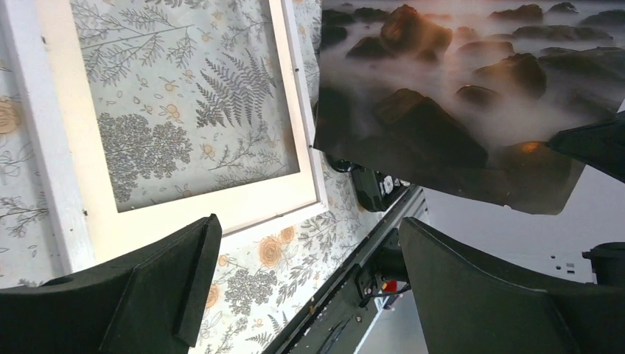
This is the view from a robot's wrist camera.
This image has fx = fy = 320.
Camera distance of the spot at (595, 243) (cm)? A rough figure will do. Format: JSON Answer: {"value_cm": 71}
What distance separates the spot at (346, 251) from the camera (cm)? A rough figure will do. Format: JSON Answer: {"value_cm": 58}
From where this photo was taken, how far away is the spot at (395, 290) (cm)? A rough figure will do. Format: JSON Answer: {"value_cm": 68}
Where along the depth axis is the spot at (171, 249), counting from the camera (cm)? A rough figure will do. Format: JSON Answer: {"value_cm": 10}
Of the two, the spot at (252, 46) and the spot at (438, 35), which one is farther back? Format: JSON Answer: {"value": "spot at (252, 46)"}
what is distance of the spot at (230, 112) to the camera
(Unit: cm) A rough figure will do. Format: JSON Answer: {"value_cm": 41}
